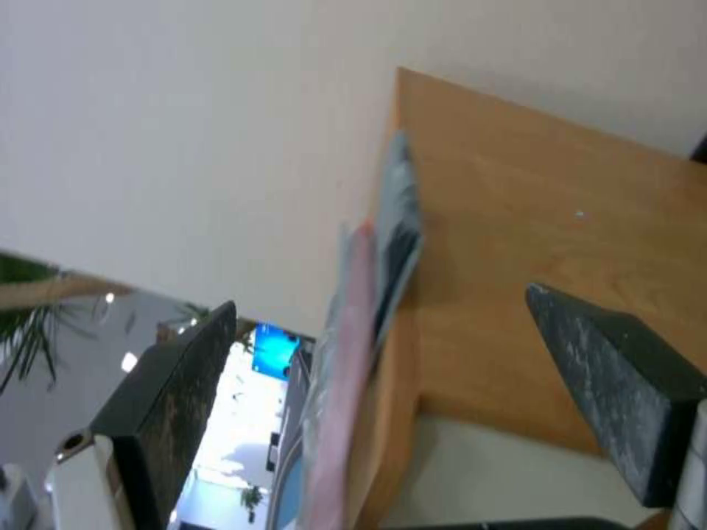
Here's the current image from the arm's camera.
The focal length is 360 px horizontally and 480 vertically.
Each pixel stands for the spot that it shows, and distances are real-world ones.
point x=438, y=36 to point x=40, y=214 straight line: 64.8 centimetres.
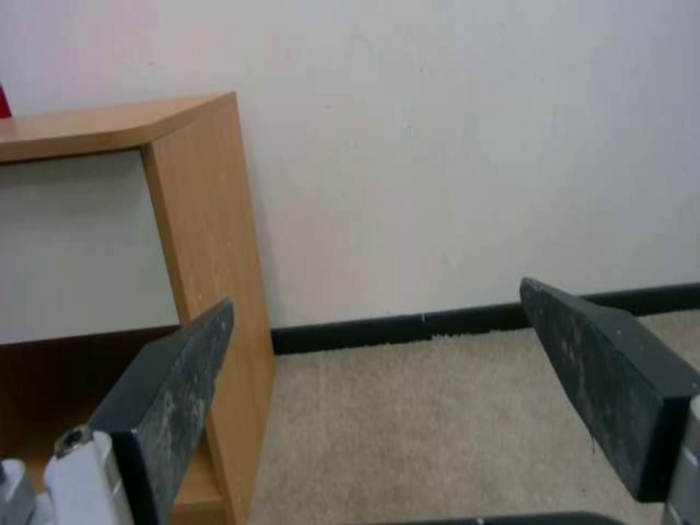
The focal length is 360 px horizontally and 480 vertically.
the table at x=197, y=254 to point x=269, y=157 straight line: 30.4 centimetres.
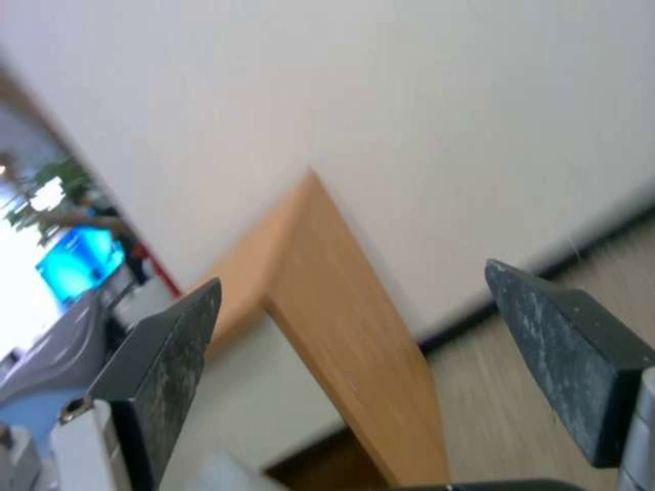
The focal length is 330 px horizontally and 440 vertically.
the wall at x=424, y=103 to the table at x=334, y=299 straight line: 32.1 centimetres.
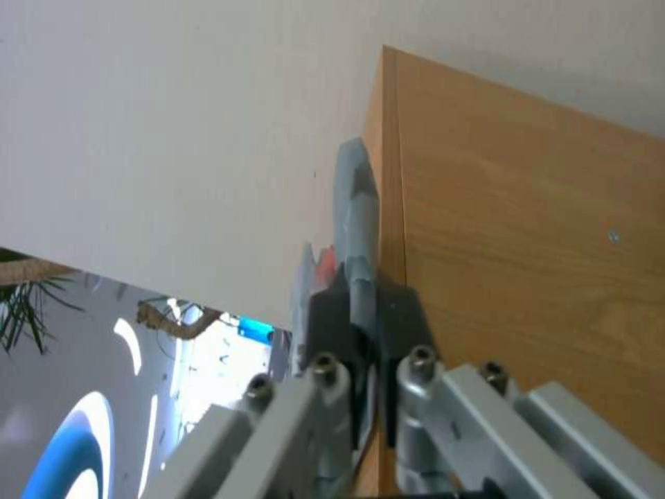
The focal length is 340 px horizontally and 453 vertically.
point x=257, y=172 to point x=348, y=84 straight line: 14.8 centimetres.
